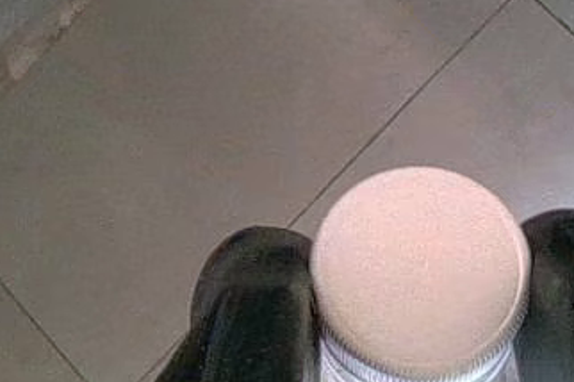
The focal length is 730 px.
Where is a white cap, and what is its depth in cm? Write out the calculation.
Location: (421, 256)
Edge pixels: (314, 280), (528, 280)
Apparent size = 528 − 314 = 214 px
Real size ≈ 2.5 cm
Depth = focal length × real size ÷ apparent size = 730 × 2.5 ÷ 214 = 8.5 cm
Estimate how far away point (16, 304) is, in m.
0.79
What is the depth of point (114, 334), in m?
0.75
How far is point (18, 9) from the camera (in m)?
0.78
